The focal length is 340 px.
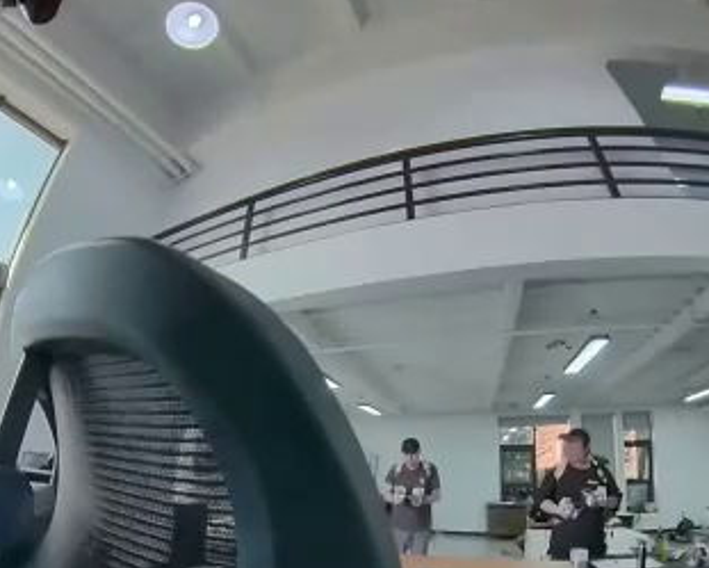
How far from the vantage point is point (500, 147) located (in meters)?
2.75

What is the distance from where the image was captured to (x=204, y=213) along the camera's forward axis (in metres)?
3.79

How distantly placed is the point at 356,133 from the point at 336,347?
2.19 m

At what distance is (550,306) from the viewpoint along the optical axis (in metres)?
2.92

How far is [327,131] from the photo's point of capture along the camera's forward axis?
3506mm

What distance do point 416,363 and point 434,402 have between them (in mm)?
1994

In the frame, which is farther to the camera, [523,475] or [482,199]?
[523,475]

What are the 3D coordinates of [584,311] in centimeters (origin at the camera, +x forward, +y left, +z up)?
(292.2, -210.9, -13.4)

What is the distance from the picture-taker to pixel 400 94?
338.7 centimetres

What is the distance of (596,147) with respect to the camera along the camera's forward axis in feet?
8.04

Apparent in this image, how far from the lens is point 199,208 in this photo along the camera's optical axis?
3859mm

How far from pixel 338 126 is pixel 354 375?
3.11 metres

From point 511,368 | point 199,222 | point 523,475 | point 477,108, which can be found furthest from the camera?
point 523,475

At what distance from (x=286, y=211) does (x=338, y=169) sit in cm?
58.4

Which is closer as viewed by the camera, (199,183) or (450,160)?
(450,160)

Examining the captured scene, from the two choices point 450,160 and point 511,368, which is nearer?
point 450,160

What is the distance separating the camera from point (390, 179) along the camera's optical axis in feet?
9.61

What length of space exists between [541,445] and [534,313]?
4.26 metres

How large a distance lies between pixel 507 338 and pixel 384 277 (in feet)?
5.34

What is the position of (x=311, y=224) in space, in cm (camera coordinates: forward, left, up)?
(301.2, 36.0, 50.9)

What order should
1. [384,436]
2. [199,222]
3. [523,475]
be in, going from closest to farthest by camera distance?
[199,222], [523,475], [384,436]

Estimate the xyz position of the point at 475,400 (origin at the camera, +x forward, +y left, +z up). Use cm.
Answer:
(552.8, -211.6, -189.4)

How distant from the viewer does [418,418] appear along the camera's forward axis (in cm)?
660.3
